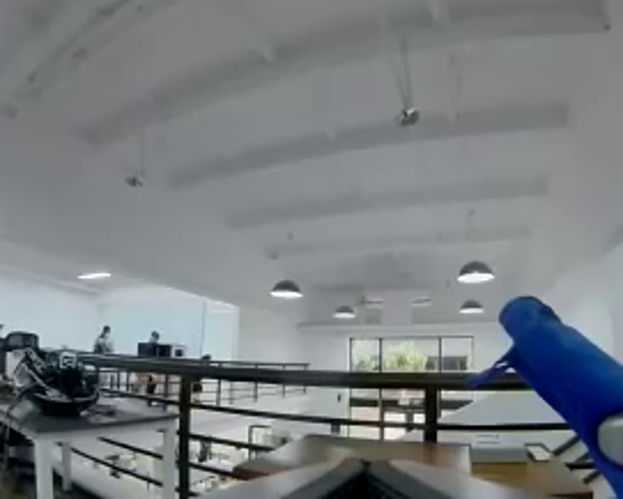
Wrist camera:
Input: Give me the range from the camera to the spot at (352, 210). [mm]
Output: About 5118 millimeters from the camera.
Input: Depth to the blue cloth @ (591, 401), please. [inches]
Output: It's roughly 5.1 inches from the lens.
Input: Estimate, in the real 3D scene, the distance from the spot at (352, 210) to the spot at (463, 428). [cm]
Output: ~408.6 centimeters
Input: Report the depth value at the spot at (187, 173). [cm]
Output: Approximately 459.7 centimeters.
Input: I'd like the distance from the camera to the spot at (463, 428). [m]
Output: Estimated at 1.258 meters.
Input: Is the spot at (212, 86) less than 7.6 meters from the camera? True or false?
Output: true
